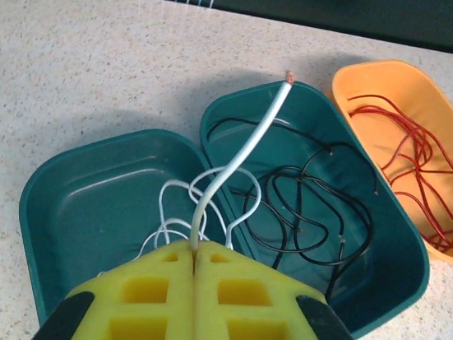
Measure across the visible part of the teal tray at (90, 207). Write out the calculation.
True size ≈ 16.2 cm
Edge pixels: (26, 255), (187, 140)
Apparent size = √((187 − 26)² + (255 − 140)²) = 198 px
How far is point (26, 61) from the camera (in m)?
0.393
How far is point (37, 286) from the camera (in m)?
0.227
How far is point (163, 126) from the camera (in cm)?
38.6
